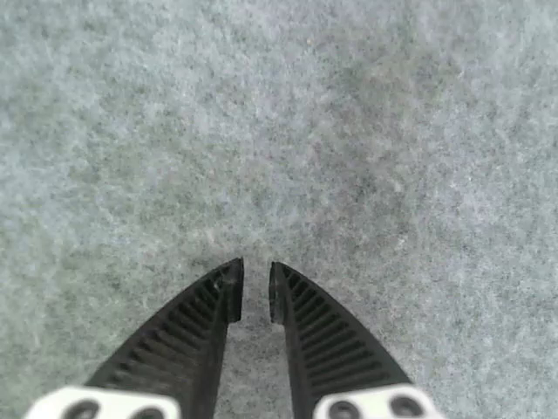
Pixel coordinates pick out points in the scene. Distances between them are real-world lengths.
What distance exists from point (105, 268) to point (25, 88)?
0.059 metres

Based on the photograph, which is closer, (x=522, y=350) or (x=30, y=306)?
(x=30, y=306)

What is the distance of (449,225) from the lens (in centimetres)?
15.4

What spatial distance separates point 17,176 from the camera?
0.118 meters

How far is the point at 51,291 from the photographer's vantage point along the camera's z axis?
11.9cm

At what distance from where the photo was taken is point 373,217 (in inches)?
5.74

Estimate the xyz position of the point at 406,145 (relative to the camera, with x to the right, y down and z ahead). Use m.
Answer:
(0.046, -0.025, 0.150)

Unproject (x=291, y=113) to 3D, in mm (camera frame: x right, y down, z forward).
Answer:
(2, -34, 139)

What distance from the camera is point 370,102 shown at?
0.479ft

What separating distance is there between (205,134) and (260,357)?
0.077 meters

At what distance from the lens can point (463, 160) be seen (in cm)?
15.6

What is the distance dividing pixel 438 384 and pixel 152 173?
132 millimetres

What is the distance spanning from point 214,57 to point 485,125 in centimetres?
10.9

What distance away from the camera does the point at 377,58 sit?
5.79 inches

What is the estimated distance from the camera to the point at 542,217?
165 millimetres

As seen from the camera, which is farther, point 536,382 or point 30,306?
point 536,382

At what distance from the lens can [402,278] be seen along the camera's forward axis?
0.488 ft

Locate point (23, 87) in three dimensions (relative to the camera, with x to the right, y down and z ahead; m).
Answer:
(-0.079, -0.037, 0.119)

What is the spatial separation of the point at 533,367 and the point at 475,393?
0.097ft
